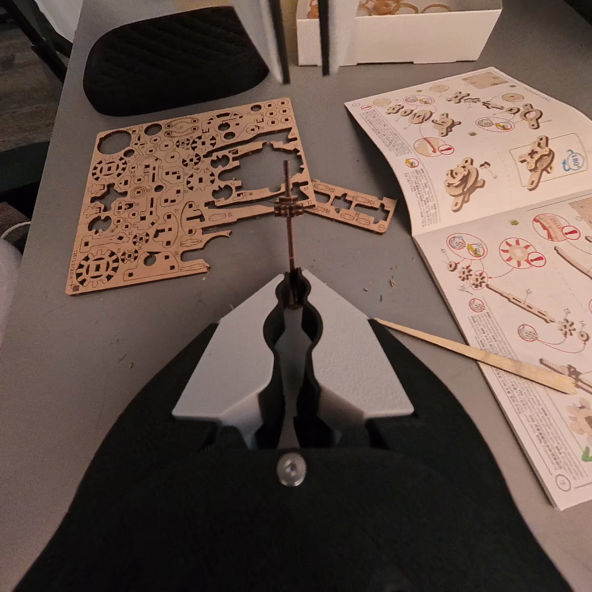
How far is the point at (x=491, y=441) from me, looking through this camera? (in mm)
about 125 millimetres

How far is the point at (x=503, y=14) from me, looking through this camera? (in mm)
about 253 millimetres

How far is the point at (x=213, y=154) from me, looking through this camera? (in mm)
about 208 millimetres

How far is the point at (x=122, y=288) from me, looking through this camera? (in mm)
about 173 millimetres

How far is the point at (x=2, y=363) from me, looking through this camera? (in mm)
about 159 millimetres

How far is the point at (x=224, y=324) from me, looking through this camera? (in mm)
about 94 millimetres

